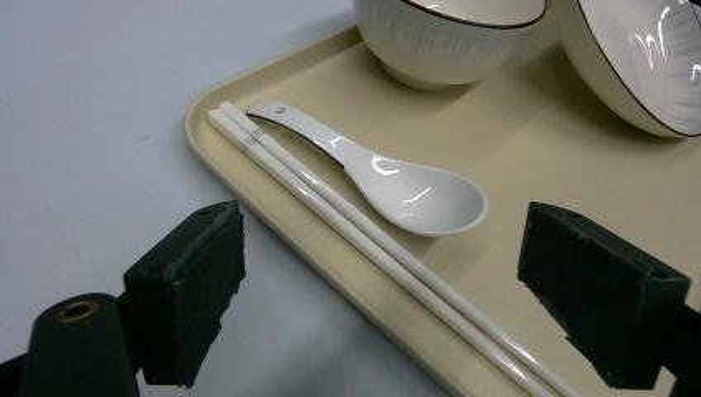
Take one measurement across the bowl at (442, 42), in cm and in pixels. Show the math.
Actual size ≈ 8.8 cm
Edges: (367, 44), (519, 44)
Size in pixels = 519 - 367 = 152 px
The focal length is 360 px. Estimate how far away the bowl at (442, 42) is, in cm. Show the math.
Distance from the camera = focal length × actual size / size in pixels = 360 × 8.8 / 152 = 20.8 cm
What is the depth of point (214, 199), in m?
0.17
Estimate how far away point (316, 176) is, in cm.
18.4
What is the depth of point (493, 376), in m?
0.14
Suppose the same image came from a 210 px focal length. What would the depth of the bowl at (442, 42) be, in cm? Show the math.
Distance from the camera = focal length × actual size / size in pixels = 210 × 8.8 / 152 = 12.2 cm
